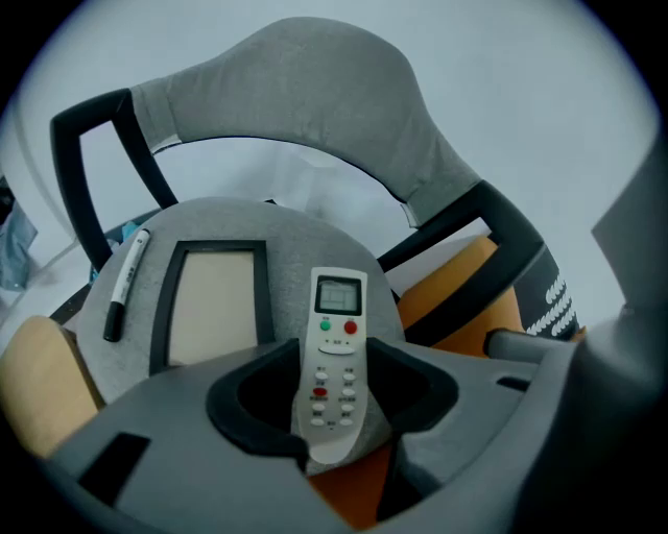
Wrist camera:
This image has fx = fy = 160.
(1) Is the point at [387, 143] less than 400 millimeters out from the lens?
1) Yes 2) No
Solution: 1
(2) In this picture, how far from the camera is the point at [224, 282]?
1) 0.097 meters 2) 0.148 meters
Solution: 2
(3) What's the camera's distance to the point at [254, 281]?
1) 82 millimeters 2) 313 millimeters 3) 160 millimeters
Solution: 3
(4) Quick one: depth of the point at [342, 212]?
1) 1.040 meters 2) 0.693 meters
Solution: 2
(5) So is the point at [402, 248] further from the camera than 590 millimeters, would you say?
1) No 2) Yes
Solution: 1
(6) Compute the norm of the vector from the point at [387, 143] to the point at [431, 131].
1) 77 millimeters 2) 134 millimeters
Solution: 1
